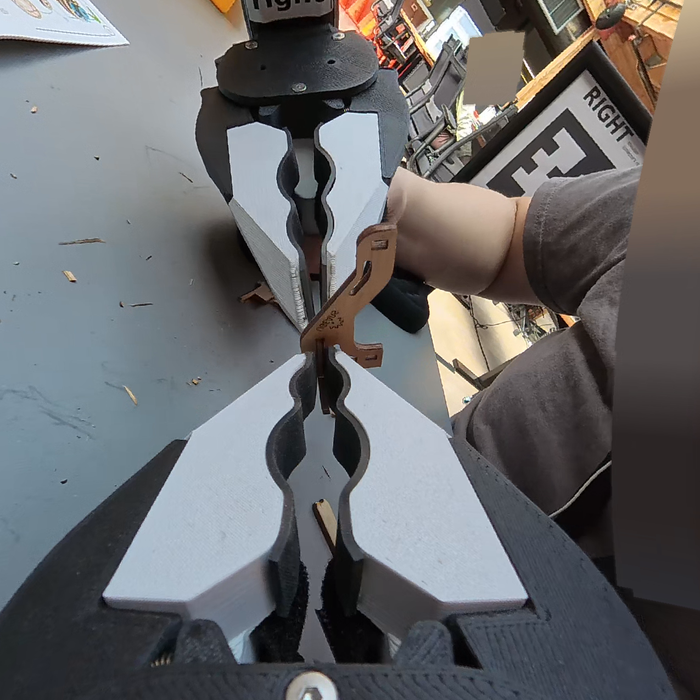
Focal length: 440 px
How long would a straight line from pixel 211,384 to pixel 301,569 be? Answer in millimeters.
Answer:
81 mm
the depth at pixel 254,176? Answer in millimeters.
Answer:
179 mm
In the actual world, pixel 254,176 is how far from pixel 598,175? Answer in millimeters.
Answer:
327 mm
Tell me the distance from the viewpoint to pixel 573,653. Answer in millimeters.
Answer:
56 mm
Could you estimate how far pixel 155,391 is from the camera? Answer in millimeters.
Answer:
155 mm
Tell me how far it is between pixel 155,391 and pixel 573,653. Answer in millimeters.
Answer:
143 mm
is pixel 211,384 further away than 300 mm from cam
Yes or no?
Answer:
No
